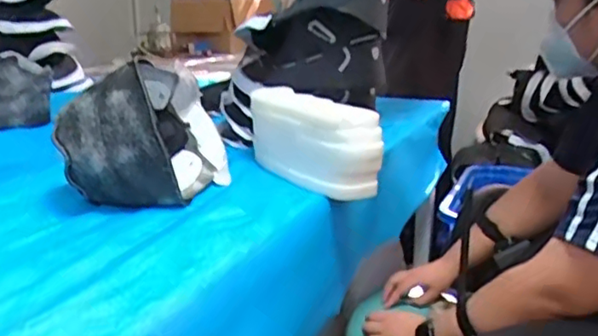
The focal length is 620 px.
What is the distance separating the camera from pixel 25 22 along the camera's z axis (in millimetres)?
1502

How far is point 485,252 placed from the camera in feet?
3.652

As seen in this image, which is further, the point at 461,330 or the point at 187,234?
the point at 461,330

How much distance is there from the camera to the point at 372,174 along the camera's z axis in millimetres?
806

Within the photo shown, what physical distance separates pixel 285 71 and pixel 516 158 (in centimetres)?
107.8

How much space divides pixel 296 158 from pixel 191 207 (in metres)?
0.172

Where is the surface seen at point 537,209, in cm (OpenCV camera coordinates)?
(40.6, 7.0, 105.3)

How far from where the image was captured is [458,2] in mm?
1686

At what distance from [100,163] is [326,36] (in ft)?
1.346

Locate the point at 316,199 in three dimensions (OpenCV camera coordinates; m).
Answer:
(0.022, 0.041, 0.792)

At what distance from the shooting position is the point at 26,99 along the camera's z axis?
121.2 centimetres

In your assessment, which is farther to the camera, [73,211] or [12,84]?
[12,84]

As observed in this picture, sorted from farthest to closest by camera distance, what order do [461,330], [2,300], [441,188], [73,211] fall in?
1. [441,188]
2. [461,330]
3. [73,211]
4. [2,300]

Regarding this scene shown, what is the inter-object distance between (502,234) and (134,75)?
745mm

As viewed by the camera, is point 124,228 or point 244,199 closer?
point 124,228

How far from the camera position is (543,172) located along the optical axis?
111.0 centimetres

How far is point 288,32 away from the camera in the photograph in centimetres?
97.3

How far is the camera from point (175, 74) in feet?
2.830

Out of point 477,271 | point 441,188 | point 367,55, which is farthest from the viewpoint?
point 441,188

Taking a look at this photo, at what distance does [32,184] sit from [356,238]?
1.621ft

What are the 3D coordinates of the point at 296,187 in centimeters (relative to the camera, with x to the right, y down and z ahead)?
(-0.4, 2.5, 82.1)

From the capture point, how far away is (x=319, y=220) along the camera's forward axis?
793 millimetres

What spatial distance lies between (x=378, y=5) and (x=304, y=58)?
141mm
